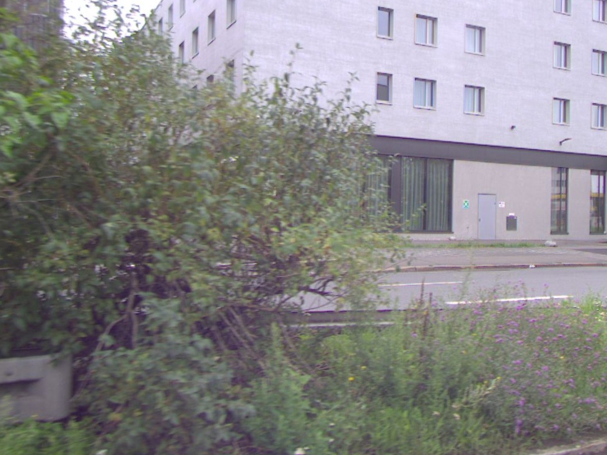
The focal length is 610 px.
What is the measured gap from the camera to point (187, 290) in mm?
2952

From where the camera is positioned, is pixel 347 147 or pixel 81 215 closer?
pixel 81 215

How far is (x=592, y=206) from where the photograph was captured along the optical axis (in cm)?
3644

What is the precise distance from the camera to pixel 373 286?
144 inches

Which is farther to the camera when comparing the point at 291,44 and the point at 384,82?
the point at 384,82

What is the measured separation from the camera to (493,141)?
3289 cm

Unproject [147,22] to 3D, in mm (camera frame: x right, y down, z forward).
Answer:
(-993, -1259, 3873)

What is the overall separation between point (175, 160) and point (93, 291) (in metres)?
0.94

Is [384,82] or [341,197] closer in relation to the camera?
[341,197]

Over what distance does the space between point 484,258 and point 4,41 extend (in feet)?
60.9

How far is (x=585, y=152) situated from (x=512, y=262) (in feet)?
64.4

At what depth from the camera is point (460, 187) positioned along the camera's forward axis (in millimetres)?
32017

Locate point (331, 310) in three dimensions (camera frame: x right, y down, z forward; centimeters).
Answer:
(26, 73, 567)

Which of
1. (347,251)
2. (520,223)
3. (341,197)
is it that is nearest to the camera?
(347,251)

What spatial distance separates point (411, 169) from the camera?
182ft

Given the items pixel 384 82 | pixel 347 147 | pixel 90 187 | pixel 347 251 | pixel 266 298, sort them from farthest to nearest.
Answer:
pixel 384 82, pixel 347 147, pixel 266 298, pixel 90 187, pixel 347 251

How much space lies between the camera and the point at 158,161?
11.6ft

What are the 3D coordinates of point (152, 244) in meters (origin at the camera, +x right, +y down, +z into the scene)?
(-0.76, 0.08, 3.07)

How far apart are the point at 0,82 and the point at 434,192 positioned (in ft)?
179

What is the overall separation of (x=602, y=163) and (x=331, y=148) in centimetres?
3696

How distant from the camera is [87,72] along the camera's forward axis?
3.21 m

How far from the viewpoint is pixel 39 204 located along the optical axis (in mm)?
3075

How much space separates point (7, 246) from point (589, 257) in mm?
22015
